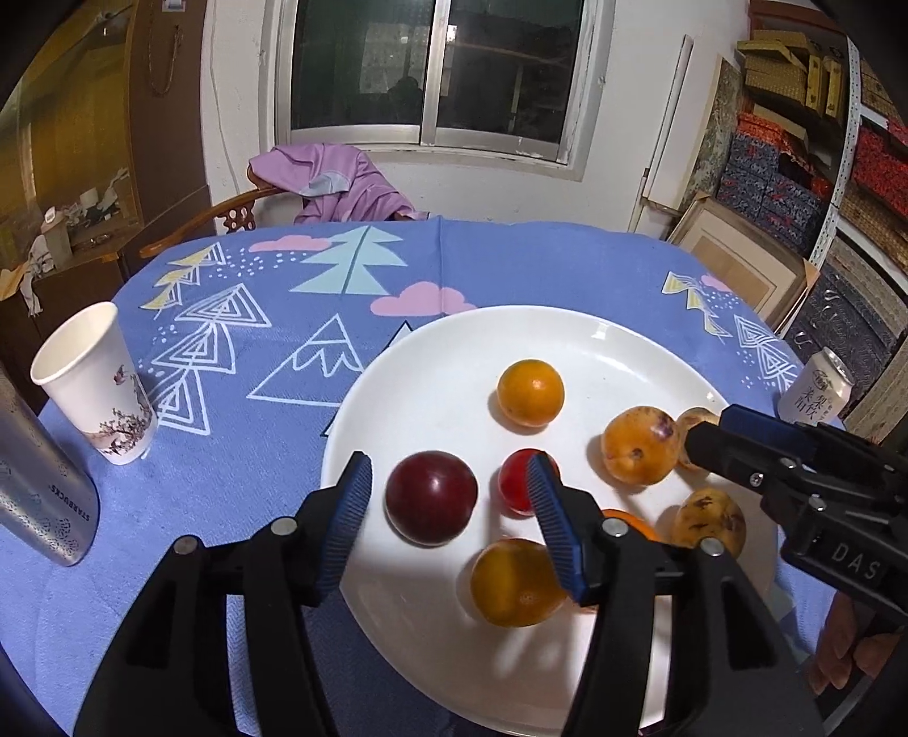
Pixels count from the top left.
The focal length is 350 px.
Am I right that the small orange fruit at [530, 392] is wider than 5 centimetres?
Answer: no
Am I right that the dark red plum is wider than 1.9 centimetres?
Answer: yes
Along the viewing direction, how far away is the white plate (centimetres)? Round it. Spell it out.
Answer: twenty-one centimetres
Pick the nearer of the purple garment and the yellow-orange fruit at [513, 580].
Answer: the yellow-orange fruit
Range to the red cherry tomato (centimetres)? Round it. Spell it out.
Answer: fifteen centimetres
